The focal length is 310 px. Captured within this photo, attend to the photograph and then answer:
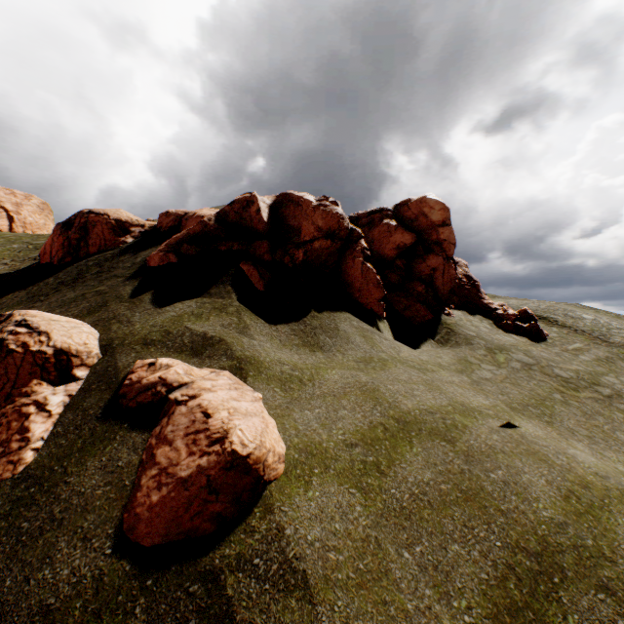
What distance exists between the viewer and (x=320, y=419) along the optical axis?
7637 mm

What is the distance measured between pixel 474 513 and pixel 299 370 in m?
5.34

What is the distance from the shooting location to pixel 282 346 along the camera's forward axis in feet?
35.6

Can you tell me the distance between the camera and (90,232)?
62.2 feet

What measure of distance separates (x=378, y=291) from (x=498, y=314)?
37.7 feet

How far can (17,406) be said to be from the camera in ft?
24.8

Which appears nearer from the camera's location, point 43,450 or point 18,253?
point 43,450

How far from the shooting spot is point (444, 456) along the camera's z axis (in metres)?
7.42

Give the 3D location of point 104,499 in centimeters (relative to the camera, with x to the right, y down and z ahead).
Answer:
(-368, 334, 555)

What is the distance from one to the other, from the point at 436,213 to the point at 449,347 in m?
9.95

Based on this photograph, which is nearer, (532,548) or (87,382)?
(532,548)

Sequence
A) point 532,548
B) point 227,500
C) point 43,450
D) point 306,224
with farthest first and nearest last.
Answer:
1. point 306,224
2. point 43,450
3. point 532,548
4. point 227,500

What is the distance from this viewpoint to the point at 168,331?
9.77 m

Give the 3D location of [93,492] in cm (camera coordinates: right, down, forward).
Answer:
(-399, 330, 569)

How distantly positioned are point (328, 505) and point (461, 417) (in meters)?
5.28

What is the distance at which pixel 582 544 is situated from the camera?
6.14 metres

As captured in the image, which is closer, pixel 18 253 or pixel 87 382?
pixel 87 382

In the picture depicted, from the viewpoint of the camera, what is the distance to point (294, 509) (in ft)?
17.4

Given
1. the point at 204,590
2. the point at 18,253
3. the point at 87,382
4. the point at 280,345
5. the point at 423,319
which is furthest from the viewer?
the point at 18,253

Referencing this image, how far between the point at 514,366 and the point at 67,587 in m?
17.7

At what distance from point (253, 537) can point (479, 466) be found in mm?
5397

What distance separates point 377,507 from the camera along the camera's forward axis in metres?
5.99

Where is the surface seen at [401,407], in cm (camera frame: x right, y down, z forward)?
(248, 264, 868)
